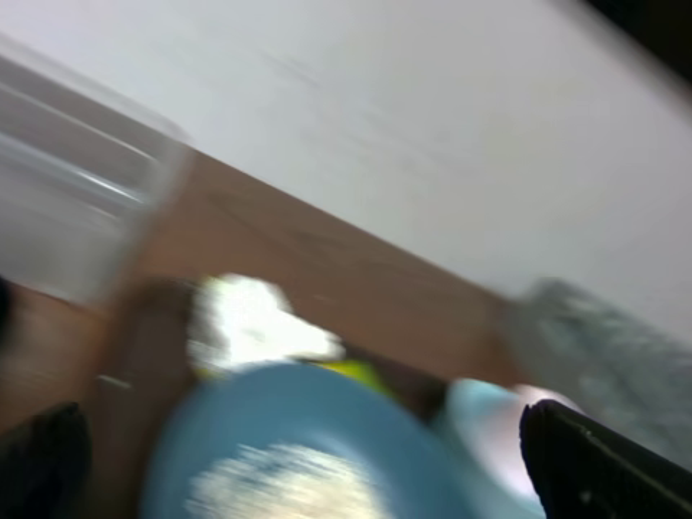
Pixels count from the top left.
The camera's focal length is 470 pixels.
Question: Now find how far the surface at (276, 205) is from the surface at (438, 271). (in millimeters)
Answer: Around 283 millimeters.

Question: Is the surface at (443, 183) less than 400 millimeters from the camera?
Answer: No.

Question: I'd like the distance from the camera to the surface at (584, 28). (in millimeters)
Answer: Around 589 millimeters.

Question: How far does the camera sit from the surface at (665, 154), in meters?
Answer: Around 0.707 meters.

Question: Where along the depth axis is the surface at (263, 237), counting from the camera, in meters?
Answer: Around 0.503 meters.

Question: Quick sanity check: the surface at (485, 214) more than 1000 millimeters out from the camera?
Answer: No.

